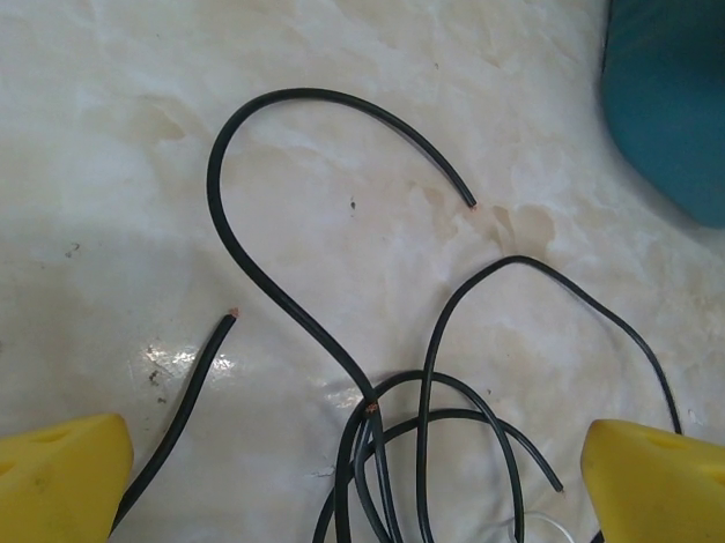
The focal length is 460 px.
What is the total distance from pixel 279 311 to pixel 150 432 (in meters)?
0.046

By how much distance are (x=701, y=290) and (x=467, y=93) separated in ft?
0.666

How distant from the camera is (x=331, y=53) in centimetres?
15.5

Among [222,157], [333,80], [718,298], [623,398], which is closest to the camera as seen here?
[222,157]

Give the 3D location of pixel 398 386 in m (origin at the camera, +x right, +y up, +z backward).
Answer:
(0.012, -0.039, -0.153)

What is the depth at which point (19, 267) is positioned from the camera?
10.2 cm

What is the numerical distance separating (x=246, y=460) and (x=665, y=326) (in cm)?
23.5

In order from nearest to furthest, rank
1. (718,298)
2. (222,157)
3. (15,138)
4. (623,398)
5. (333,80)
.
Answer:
1. (15,138)
2. (222,157)
3. (333,80)
4. (623,398)
5. (718,298)

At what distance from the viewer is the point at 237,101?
135 mm

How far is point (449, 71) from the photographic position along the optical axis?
0.184 m

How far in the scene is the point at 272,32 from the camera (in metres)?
0.144

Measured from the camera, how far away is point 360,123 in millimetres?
158

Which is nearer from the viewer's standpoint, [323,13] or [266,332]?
[266,332]

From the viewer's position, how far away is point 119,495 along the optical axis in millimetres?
91

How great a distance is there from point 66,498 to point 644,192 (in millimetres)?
287

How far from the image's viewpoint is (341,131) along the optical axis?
0.153m

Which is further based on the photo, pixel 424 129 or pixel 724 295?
pixel 724 295

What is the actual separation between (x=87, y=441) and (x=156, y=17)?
11.2 cm

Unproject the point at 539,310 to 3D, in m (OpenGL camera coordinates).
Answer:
(0.076, -0.017, -0.196)

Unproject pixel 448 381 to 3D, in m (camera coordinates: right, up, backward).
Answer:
(0.030, -0.039, -0.161)

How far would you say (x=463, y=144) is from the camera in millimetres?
183

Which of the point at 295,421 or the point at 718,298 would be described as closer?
the point at 295,421
